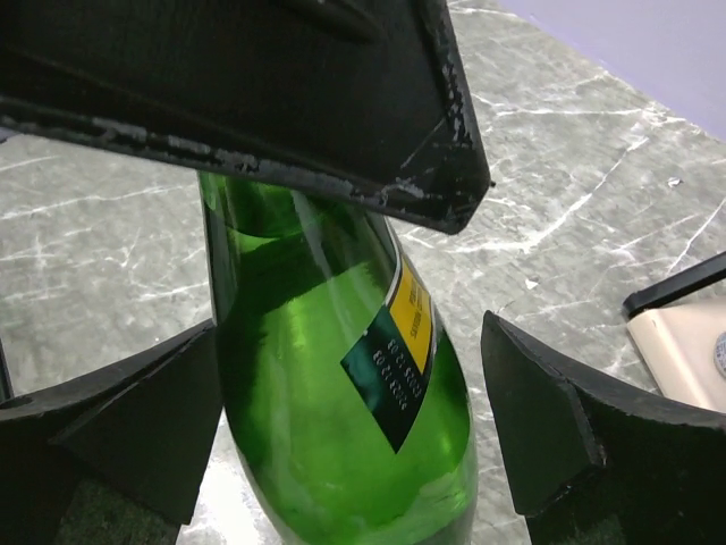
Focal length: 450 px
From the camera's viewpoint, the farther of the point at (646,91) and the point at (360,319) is the point at (646,91).
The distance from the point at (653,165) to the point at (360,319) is 49 cm.
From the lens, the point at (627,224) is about 42 cm away.
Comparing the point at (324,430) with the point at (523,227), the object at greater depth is the point at (523,227).
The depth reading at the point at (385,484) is 10 cm.
